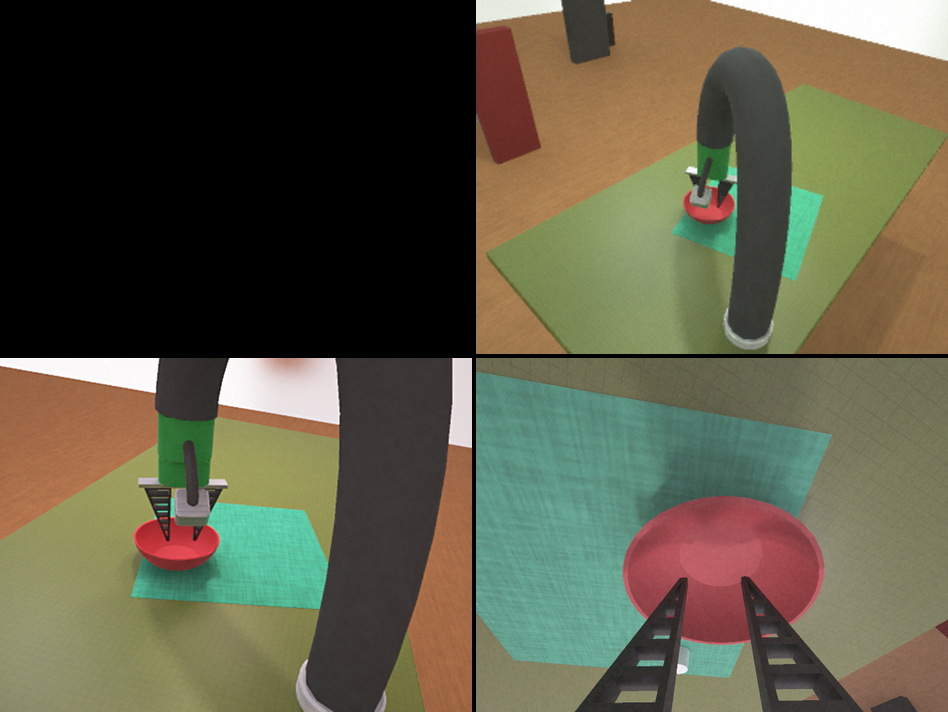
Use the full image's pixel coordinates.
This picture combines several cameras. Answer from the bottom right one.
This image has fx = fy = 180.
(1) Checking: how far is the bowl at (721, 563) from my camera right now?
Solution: Approx. 15.5 cm
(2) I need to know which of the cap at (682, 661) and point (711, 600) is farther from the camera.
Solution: The cap at (682, 661)
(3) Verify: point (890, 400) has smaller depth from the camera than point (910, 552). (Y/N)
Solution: Y
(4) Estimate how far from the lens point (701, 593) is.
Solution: Approx. 16.5 cm
